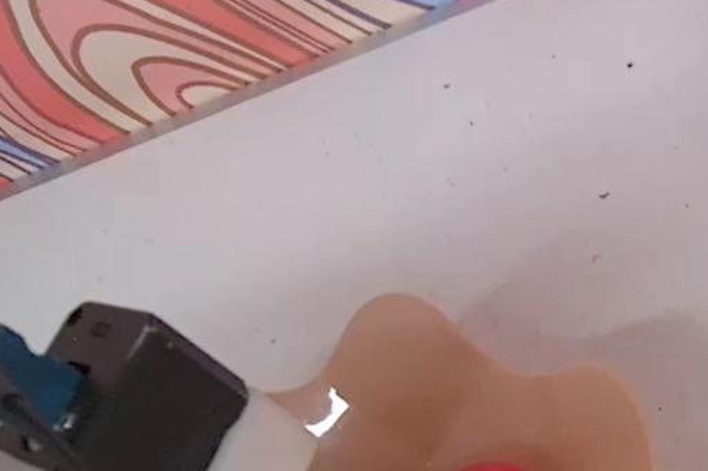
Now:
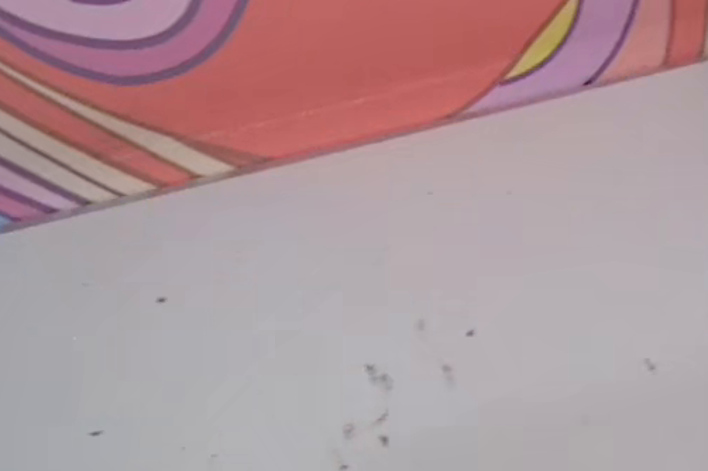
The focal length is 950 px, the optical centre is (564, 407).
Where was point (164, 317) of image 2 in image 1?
[637, 82]
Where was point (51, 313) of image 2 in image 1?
[532, 87]
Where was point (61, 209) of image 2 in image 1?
out of view
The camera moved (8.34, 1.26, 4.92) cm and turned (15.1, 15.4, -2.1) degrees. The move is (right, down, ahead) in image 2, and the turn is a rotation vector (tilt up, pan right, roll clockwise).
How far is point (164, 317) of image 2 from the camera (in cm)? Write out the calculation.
Same point in image 1: (637, 82)
Lens distortion: small, but non-square pixels can throw off triangulation
Depth by eye ≈ 39.5 cm
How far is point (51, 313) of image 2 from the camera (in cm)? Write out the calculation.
Same point in image 1: (532, 87)
Lens distortion: small, but non-square pixels can throw off triangulation
Depth by eye ≈ 40.8 cm
